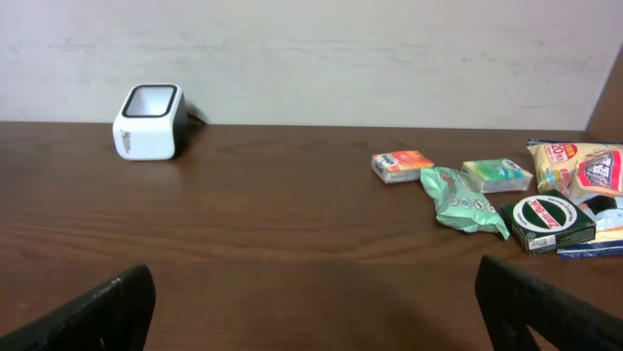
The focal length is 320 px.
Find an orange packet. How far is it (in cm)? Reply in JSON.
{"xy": [401, 165], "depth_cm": 44.3}
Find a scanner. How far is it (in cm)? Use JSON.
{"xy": [149, 119], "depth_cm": 45.0}
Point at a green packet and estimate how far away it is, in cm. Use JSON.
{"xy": [467, 203], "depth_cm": 35.5}
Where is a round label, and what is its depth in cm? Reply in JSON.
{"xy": [550, 219], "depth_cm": 33.7}
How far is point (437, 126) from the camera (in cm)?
61.7
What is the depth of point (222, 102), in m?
0.591
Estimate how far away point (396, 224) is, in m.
0.372
